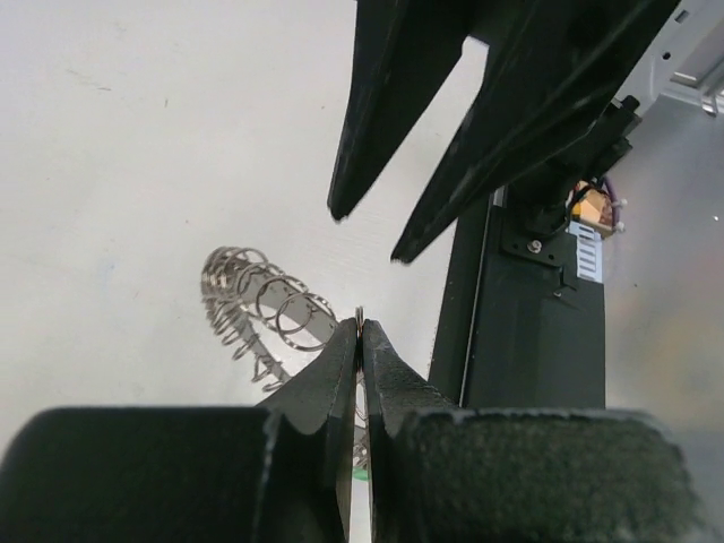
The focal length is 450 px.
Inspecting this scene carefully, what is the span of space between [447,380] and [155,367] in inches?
9.86

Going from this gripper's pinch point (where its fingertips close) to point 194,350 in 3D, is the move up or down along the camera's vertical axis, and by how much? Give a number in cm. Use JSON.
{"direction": "down", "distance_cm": 4.3}

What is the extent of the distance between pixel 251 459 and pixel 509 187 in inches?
20.00

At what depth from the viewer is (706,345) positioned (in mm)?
457

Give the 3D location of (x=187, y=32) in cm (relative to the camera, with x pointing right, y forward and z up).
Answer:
(-22.1, 54.7, 30.7)

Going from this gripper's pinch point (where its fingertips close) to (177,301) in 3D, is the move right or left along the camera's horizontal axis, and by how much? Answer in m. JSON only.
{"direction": "left", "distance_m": 0.164}

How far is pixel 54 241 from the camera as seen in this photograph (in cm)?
39.7

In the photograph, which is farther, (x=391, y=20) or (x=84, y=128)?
(x=84, y=128)

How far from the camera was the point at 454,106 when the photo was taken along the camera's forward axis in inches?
22.18

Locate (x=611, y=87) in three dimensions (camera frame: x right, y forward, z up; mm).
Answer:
(72, 128, 56)

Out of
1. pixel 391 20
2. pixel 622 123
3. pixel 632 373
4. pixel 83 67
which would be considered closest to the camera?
pixel 391 20

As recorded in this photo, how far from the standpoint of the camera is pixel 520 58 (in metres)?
0.101

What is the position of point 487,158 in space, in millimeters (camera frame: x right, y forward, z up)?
(32, 117, 31)

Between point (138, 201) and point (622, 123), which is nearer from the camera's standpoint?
point (622, 123)

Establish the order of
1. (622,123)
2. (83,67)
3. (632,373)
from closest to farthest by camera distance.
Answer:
(622,123) < (632,373) < (83,67)

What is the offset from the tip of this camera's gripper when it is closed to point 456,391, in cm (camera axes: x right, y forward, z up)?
(8.4, 24.9, -8.5)

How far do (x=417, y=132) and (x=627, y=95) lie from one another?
0.229 metres

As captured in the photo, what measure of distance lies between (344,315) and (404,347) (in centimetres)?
6.3

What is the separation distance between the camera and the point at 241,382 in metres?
0.368

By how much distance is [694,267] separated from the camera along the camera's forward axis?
50.3 centimetres

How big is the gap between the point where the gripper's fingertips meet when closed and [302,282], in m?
0.276

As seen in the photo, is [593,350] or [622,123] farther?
[593,350]

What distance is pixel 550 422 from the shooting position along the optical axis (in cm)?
3.3

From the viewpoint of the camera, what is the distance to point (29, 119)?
45.2 cm

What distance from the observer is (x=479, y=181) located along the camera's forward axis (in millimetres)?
127

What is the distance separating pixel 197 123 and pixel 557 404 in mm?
464

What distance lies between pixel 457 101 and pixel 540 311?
29.6 centimetres
